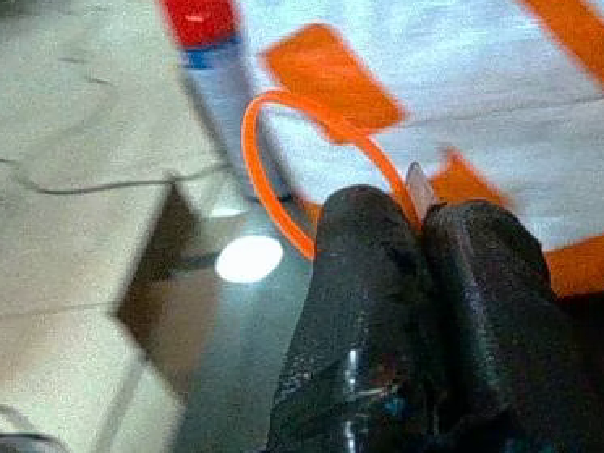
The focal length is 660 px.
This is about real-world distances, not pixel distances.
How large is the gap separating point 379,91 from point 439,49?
33mm

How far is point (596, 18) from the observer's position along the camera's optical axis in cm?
21.7

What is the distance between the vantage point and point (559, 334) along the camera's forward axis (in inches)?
2.56

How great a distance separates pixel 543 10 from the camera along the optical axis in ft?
0.73

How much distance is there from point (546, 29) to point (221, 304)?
1.014 ft

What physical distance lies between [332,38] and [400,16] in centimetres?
3.3

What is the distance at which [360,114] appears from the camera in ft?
0.91

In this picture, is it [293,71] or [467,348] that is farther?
[293,71]

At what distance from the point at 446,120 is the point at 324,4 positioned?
0.226 feet

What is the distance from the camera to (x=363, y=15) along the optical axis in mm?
253

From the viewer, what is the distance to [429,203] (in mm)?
102

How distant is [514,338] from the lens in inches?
2.48

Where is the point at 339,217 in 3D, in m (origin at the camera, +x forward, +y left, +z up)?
(0.084, -0.005, 0.001)

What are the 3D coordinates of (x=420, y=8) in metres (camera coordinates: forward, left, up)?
(0.240, -0.045, 0.083)

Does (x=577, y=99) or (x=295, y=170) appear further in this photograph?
(x=295, y=170)

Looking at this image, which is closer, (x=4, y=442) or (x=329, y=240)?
(x=329, y=240)

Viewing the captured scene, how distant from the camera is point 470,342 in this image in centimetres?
6.5
